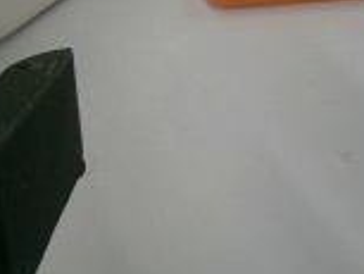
Given the point at (x=151, y=205) and the point at (x=357, y=227), the farther one from the lens is the point at (x=151, y=205).
The estimated depth of the point at (x=253, y=162) from the camera is 20.9 centimeters.
The point at (x=151, y=205) lies at a distance from the point at (x=253, y=162) of about 4.5 centimeters.
As the crow flies, the point at (x=86, y=96) to the point at (x=84, y=50) is 2.9 centimeters.
The range from the camera to the point at (x=84, y=50) is 26.9 centimeters.
The point at (x=203, y=103) sits 23.0 centimeters from the camera.
The distance from the camera to the point at (x=332, y=96) is 21.0 centimeters.
